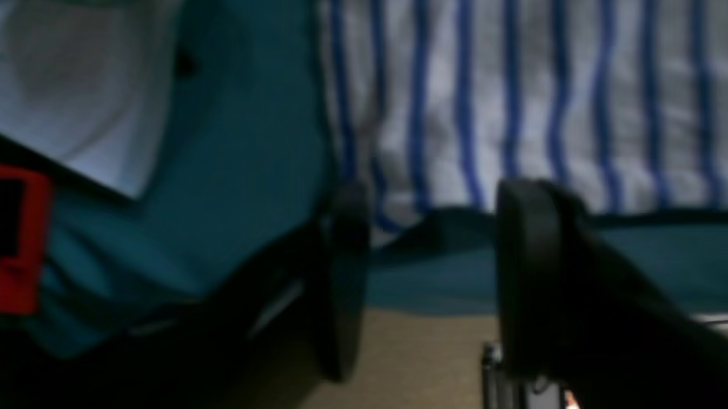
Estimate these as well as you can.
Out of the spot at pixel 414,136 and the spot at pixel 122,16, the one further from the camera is the spot at pixel 122,16.
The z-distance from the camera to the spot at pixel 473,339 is 0.876 m.
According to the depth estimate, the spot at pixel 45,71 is 0.216 m from the camera.
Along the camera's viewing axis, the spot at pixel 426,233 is 0.172 m out.
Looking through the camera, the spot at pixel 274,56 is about 0.198 m away.
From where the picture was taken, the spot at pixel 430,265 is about 0.172 m away.
